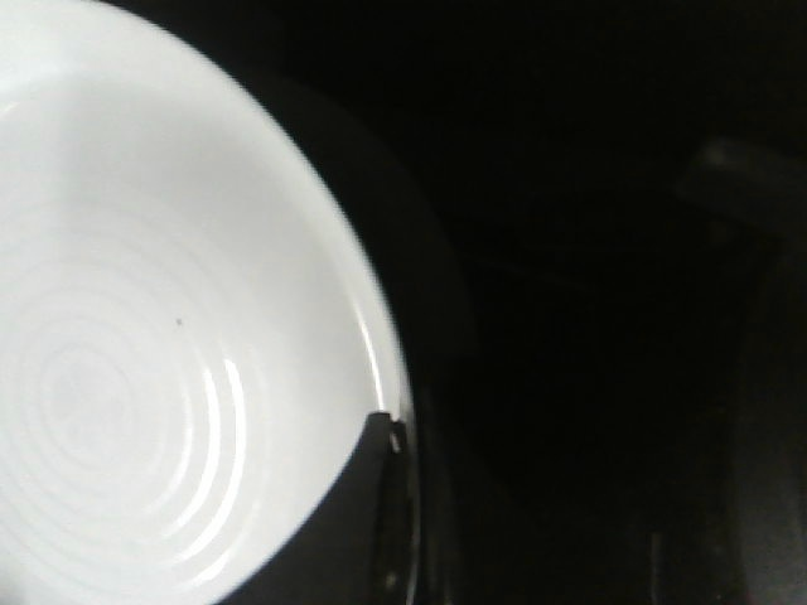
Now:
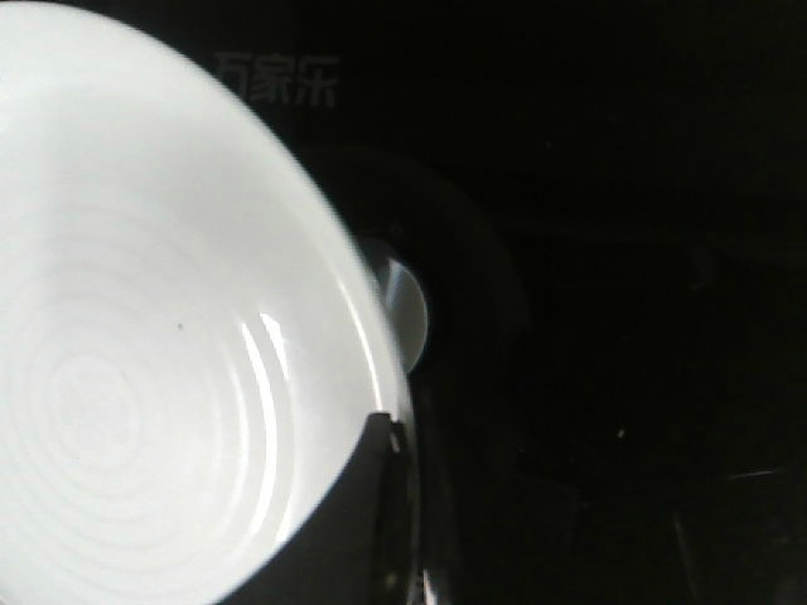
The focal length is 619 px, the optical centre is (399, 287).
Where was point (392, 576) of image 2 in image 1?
on the gripper
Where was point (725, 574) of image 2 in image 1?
out of view
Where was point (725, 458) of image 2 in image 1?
out of view
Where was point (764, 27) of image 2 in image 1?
out of view
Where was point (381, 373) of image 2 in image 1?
moved
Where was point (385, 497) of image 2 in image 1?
on the gripper
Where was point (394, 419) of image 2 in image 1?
on the gripper
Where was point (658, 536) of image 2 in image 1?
out of view
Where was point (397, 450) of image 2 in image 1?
on the gripper
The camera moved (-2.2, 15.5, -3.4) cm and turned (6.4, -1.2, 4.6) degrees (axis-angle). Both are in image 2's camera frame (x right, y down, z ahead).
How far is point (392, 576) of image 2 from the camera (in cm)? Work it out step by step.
Match in image 1: it moves with the camera, so can't triangulate
Depth ≈ 6.9 cm
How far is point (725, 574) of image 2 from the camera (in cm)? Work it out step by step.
Match in image 1: out of view, so can't triangulate
Depth ≈ 15.2 cm
